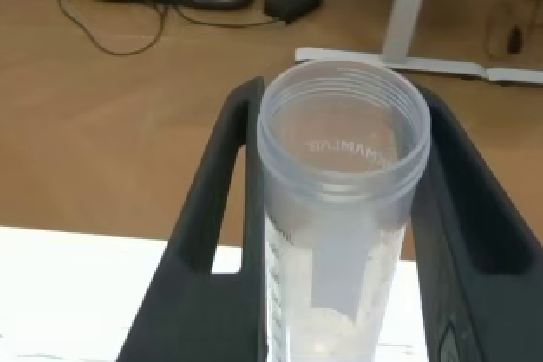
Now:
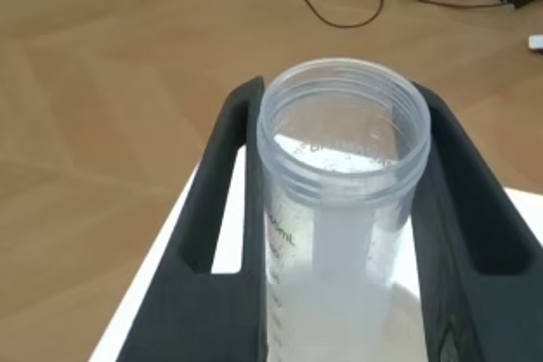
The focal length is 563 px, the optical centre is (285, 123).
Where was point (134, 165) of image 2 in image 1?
out of view
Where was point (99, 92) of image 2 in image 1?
out of view
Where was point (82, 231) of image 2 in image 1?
out of view
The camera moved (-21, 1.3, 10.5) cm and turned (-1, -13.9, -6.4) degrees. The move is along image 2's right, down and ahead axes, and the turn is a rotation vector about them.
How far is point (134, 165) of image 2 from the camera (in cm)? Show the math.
Match in image 1: out of view, so can't triangulate
Estimated depth ≈ 124.8 cm
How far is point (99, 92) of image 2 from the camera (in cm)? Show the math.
Match in image 1: out of view, so can't triangulate
Estimated depth ≈ 142.1 cm
